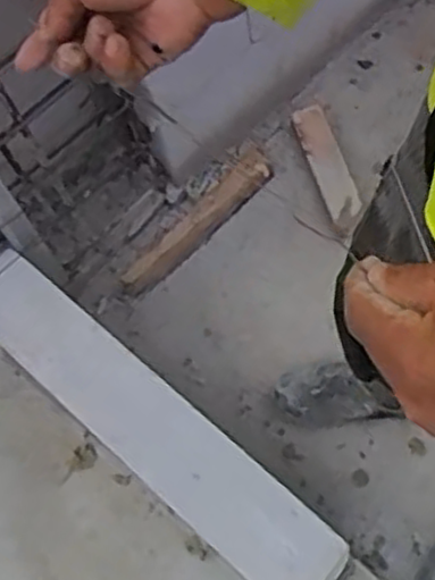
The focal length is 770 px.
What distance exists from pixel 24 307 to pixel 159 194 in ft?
1.248

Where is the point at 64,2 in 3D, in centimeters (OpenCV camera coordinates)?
(-8.7, -16.3, 43.4)

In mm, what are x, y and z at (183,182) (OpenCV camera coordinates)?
(-57, -189, 1340)

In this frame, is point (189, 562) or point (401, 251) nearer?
point (401, 251)

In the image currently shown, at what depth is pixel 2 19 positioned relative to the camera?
958 mm

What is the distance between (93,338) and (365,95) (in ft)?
2.375

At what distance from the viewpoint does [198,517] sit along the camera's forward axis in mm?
972

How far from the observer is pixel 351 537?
1155 mm

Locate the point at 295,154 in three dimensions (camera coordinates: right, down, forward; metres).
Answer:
(0.144, -0.250, 1.401)

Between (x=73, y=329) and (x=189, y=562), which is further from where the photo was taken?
(x=189, y=562)

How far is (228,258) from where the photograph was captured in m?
1.352

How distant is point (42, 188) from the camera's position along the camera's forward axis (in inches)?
48.66

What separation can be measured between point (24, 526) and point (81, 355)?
32.4 centimetres

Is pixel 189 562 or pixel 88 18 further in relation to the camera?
pixel 189 562

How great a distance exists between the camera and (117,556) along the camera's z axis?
3.919 feet

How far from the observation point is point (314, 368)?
47.54 inches

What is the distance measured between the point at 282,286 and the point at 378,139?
0.355m

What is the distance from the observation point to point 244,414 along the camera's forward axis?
1241 mm

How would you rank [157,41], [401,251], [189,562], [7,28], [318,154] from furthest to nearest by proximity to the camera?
[318,154] > [189,562] > [7,28] > [401,251] > [157,41]

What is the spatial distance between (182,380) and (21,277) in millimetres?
321

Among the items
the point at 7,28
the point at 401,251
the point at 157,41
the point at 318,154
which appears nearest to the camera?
the point at 157,41

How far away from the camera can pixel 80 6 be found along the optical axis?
43.9cm

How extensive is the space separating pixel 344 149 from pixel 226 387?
19.28 inches
